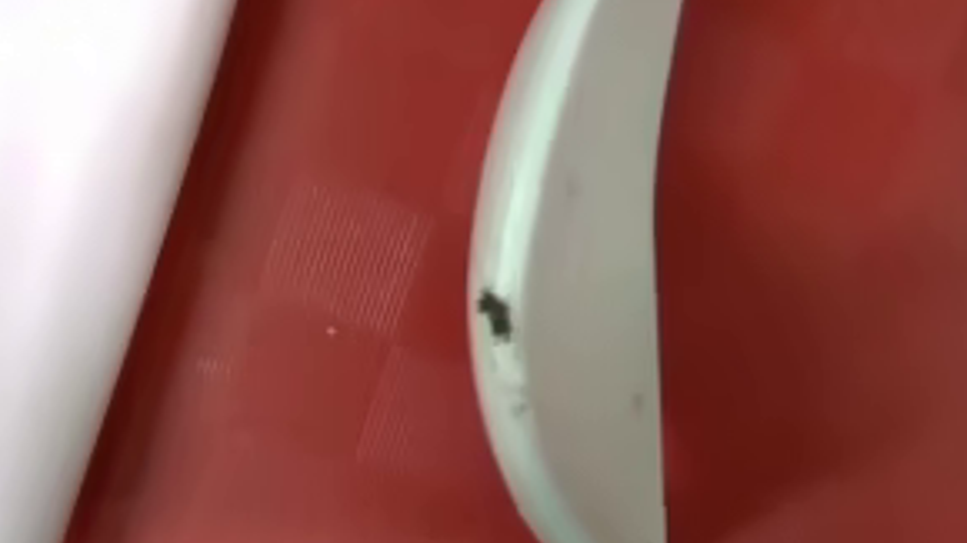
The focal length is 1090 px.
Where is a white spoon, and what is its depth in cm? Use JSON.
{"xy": [561, 264], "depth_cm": 8.5}
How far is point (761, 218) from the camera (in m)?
0.095
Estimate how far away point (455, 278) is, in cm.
9.3
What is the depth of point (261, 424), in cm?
9.5
